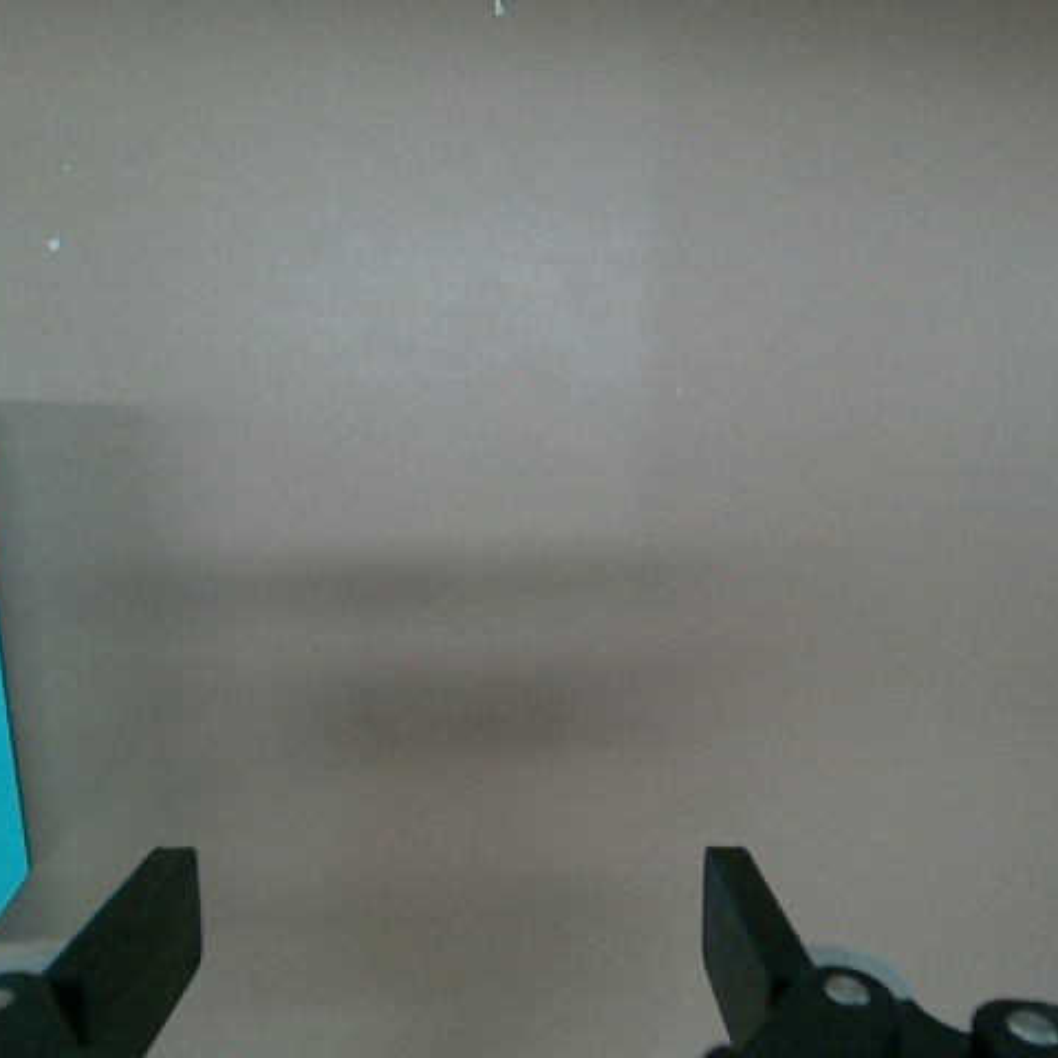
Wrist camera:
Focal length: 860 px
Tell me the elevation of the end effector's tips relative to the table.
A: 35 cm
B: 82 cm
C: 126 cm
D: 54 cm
A

